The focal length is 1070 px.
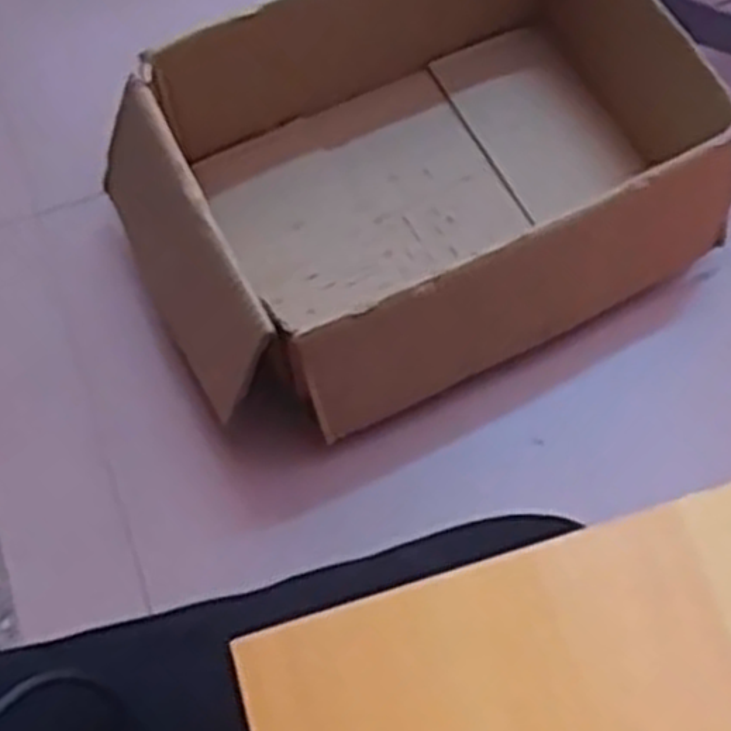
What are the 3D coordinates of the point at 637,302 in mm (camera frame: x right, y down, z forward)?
(246, -57, 955)

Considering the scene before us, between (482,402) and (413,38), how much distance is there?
0.36 m

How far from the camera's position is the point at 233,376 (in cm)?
84.7

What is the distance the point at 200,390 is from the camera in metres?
0.90

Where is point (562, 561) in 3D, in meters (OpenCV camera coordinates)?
(0.070, 0.069, 0.382)

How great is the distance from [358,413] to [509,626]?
1.669ft

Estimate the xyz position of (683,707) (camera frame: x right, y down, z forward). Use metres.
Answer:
(0.108, 0.116, 0.367)

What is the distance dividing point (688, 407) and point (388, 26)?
451mm

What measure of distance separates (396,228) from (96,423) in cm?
31.9

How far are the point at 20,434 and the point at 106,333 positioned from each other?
4.37 inches

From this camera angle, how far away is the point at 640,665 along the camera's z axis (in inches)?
14.64

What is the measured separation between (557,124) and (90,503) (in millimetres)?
563

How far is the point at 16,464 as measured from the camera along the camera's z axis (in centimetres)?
92.9

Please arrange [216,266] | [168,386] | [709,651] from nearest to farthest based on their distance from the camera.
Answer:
1. [709,651]
2. [216,266]
3. [168,386]

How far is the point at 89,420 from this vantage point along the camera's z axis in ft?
3.05

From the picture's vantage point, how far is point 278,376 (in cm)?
83.9

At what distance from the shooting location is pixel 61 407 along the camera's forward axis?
0.94 meters

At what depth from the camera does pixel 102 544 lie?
0.91 meters

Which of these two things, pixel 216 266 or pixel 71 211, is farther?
pixel 71 211

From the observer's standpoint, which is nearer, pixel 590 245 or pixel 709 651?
pixel 709 651

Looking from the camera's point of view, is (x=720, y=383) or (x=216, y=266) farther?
(x=720, y=383)

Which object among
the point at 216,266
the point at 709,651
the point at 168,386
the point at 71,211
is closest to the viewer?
the point at 709,651

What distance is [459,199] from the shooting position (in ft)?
3.35
